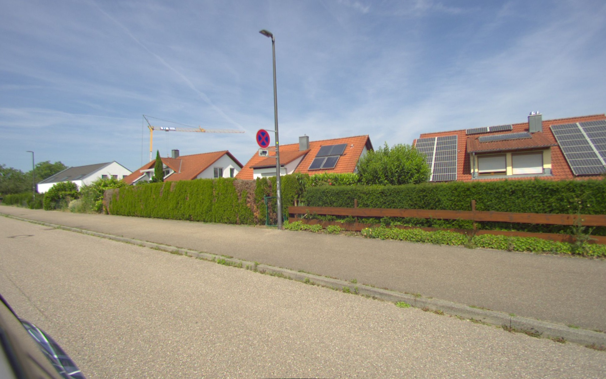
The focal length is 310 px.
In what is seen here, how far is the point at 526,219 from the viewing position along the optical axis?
6165 millimetres

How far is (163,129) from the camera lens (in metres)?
67.4

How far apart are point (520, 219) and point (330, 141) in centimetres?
2466

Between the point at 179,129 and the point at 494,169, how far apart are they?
6399 centimetres

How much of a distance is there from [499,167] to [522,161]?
3.82ft

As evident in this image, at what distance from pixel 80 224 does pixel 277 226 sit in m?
10.9

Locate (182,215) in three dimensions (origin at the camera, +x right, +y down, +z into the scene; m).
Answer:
(-5.27, 1.19, 14.30)

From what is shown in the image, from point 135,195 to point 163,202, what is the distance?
3508 mm

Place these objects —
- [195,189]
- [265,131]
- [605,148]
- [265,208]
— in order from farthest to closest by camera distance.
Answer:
[605,148] > [195,189] > [265,208] > [265,131]

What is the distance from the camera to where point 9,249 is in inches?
364

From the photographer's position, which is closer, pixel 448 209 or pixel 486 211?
pixel 486 211

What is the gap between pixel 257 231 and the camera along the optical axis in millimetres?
10156

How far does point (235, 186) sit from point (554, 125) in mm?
22097

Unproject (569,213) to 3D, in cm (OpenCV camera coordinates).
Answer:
(496, 45, 576)

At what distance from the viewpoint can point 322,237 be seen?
28.3 ft

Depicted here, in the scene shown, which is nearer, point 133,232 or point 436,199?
point 436,199

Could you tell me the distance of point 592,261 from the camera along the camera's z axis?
5.15m

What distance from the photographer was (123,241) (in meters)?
9.87

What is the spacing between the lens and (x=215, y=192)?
1291 centimetres

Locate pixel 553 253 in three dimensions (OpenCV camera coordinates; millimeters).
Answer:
(4696, 1156, 5789)

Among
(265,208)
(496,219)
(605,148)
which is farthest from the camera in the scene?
(605,148)

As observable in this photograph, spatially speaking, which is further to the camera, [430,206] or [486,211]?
[430,206]

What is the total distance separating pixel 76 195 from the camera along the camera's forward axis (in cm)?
2917
